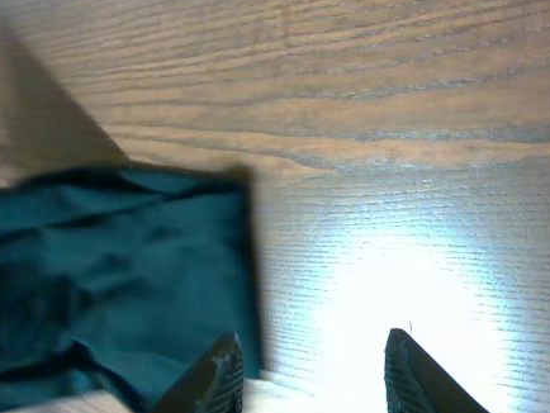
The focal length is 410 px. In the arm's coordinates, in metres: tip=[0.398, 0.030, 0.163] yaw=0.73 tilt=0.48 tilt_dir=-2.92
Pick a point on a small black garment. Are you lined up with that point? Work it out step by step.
Small black garment: at (81, 278)
Going straight down, the gripper lands at: (431, 217)
Offset right in the image ≈ -0.318 m
Offset up in the image ≈ -0.087 m
Image right, in the arm's axes = (cos(yaw), sin(yaw)) = (cos(0.73), sin(0.73)) = (0.745, 0.667)
Image up, in the arm's axes = (-sin(yaw), cos(yaw)) = (-0.667, 0.745)
Move = offset right · image right + offset up · image up = -0.318 · (0.745, 0.667) + (-0.087) · (-0.667, 0.745) = (-0.179, -0.277) m
New position = tip + move = (0.398, 0.030) + (-0.179, -0.277) = (0.219, -0.247) m
Length of the move = √((-0.179)² + (-0.277)²) = 0.330 m
Lined up (within 0.02 m)? 0.330 ≥ 0.02, so no
